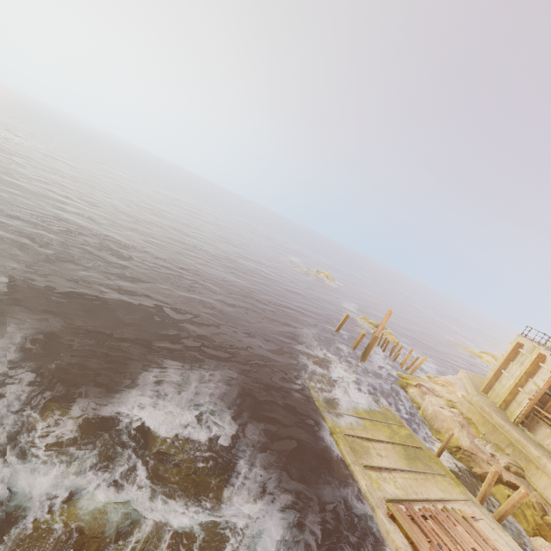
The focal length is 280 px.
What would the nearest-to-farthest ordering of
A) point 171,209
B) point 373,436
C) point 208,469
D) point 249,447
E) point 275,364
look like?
point 208,469 → point 249,447 → point 373,436 → point 275,364 → point 171,209

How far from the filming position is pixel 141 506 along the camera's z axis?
7.88m

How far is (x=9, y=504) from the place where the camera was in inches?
271

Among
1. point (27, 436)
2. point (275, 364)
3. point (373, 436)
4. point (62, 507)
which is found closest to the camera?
point (62, 507)

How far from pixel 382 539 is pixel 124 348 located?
13.7 meters

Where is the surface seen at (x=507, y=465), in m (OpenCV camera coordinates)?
(13.11, 10.73, 15.57)

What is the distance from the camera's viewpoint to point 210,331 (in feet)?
64.5

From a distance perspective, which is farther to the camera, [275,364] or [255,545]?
[275,364]

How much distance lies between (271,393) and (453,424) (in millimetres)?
12672

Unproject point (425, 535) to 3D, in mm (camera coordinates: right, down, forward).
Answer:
(5598, 9704, 10266)

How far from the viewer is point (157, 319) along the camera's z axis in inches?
709

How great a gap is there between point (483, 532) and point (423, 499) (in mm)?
2397

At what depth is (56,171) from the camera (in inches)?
1757

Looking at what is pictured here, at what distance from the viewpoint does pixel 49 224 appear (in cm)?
2439

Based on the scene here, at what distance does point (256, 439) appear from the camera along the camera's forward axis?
41.1ft

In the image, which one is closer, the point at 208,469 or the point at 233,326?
the point at 208,469

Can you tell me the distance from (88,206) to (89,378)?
30844mm

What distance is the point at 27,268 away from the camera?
55.6ft

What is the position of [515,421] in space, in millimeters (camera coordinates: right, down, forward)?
(15666, 9534, 18000)

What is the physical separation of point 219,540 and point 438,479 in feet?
38.6

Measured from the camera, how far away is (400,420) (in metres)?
18.1

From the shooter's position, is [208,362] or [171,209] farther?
[171,209]

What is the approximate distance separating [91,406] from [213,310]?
1274 centimetres
